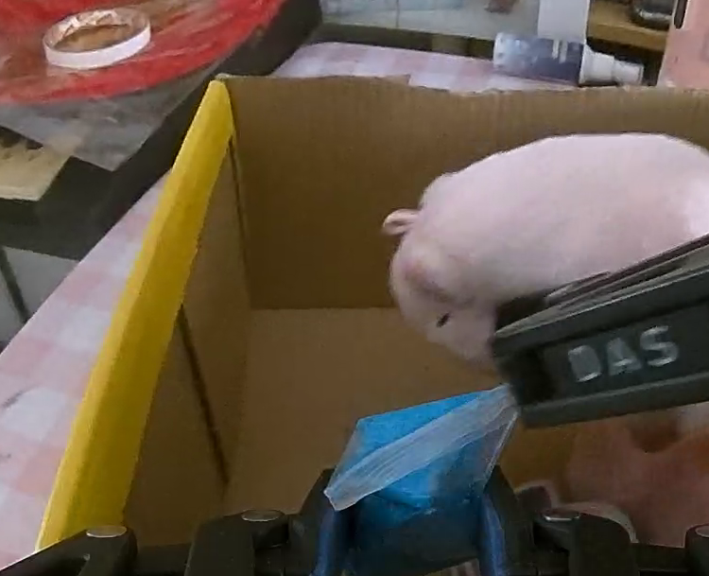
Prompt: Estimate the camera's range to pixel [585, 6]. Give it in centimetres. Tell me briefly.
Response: Roughly 51.7 cm from the viewpoint.

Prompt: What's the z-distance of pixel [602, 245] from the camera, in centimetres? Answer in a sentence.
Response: The depth is 16.2 cm.

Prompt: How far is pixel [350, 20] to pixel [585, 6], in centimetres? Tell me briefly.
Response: approx 23.0 cm

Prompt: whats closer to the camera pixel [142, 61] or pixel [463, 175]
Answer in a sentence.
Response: The closer one is pixel [463, 175].

